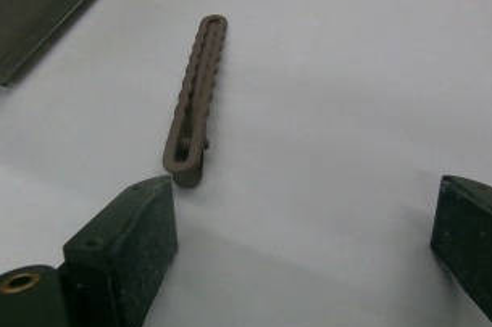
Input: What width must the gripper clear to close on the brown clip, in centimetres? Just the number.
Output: 1
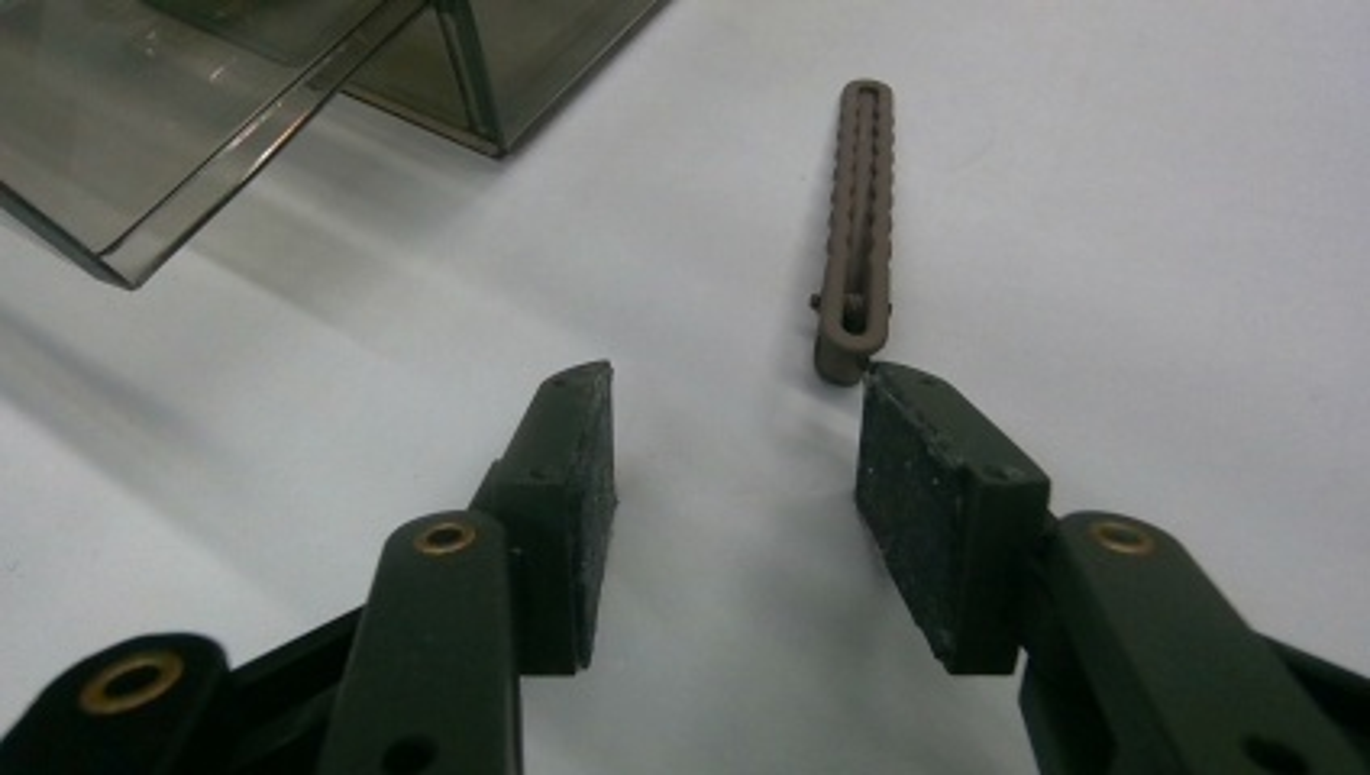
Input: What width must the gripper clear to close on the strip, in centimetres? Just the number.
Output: 1
